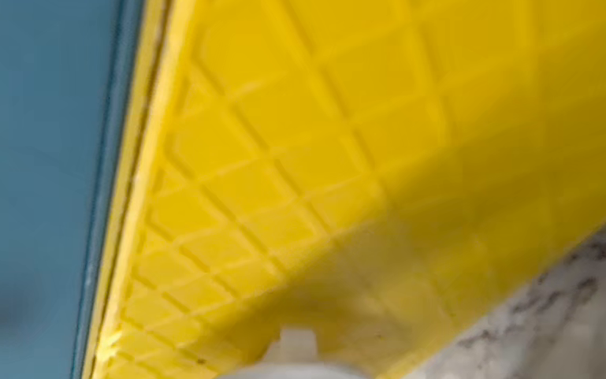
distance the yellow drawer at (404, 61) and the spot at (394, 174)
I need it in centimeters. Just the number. 1.7
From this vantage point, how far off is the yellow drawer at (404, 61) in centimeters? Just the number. 5.3
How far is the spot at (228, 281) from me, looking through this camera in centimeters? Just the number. 8.3
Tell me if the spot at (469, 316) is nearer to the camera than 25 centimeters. yes
